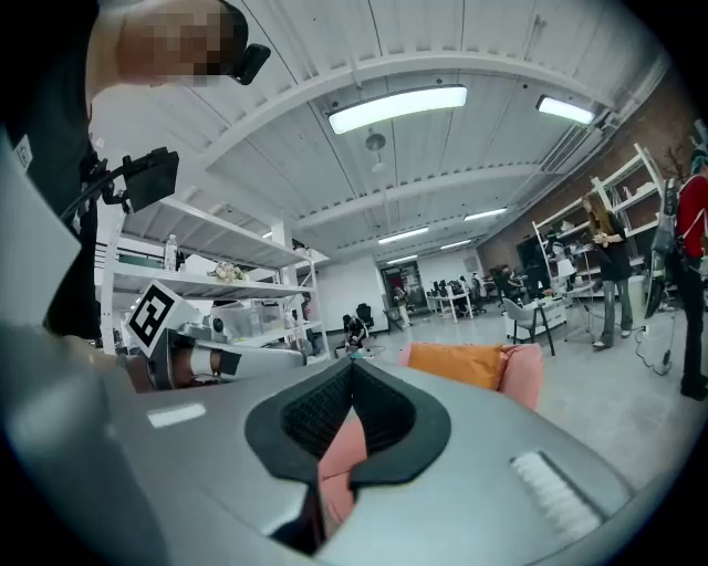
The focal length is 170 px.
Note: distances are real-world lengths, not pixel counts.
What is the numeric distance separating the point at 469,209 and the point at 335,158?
3.683m

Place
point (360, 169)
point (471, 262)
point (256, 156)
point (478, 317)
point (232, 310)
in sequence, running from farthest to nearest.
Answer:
point (471, 262), point (478, 317), point (360, 169), point (256, 156), point (232, 310)

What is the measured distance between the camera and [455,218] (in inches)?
157.31

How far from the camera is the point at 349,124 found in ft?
3.800

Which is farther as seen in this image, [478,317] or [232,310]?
[478,317]

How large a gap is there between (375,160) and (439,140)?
94.9cm

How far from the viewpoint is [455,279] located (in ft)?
15.467

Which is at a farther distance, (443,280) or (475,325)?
(443,280)

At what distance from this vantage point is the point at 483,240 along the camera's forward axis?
442.5 cm

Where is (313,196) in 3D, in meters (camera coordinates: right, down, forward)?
(-0.663, -1.306, 2.540)

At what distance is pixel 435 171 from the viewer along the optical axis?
236.7 centimetres

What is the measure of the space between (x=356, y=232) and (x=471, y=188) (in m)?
2.768

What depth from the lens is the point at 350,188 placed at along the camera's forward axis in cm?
252.7

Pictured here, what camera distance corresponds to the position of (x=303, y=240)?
367.3cm

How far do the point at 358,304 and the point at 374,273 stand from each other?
102.5 cm

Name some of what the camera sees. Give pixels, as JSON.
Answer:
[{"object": "cushion", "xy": [466, 362]}]

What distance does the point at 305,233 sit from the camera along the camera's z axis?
3.408 metres

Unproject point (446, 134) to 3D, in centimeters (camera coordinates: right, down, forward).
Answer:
(122.3, -187.8, 163.8)
